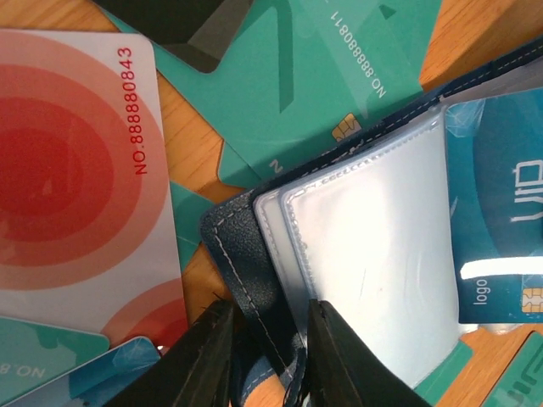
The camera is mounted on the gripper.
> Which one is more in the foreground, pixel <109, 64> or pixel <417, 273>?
Pixel <109, 64>
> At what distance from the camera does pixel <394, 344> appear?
0.112 metres
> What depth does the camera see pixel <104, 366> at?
0.085 metres
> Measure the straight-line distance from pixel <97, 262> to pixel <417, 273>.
0.093 metres
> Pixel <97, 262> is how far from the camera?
0.078 metres
